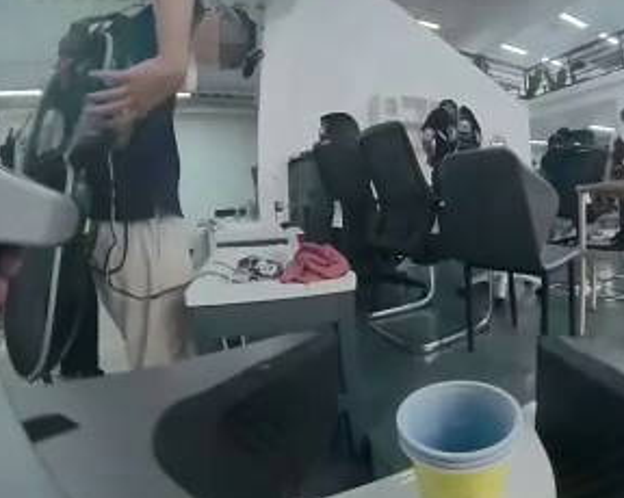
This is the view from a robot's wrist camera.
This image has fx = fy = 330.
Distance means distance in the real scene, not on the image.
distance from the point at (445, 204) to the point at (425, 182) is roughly 15 centimeters
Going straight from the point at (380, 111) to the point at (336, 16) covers 127 centimeters.
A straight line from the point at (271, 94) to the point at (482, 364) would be 267 centimeters long.
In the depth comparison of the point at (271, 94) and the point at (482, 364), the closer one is the point at (482, 364).
